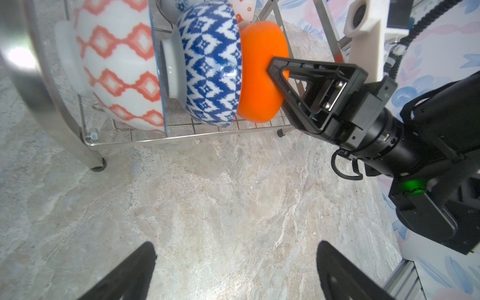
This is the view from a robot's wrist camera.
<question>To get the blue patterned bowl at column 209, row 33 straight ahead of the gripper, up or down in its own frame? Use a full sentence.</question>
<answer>In the gripper's own frame, the vertical direction toward the blue patterned bowl at column 209, row 33 is up.</answer>
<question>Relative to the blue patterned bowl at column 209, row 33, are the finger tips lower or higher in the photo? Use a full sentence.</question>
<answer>In the photo, the finger tips appear lower than the blue patterned bowl at column 209, row 33.</answer>
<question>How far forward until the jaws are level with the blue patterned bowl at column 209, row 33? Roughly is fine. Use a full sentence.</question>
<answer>Measured along the approach axis, the fingertips are short of the blue patterned bowl at column 209, row 33 by 0.09 m.</answer>
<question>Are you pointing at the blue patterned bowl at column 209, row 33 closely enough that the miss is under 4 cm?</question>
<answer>No.</answer>
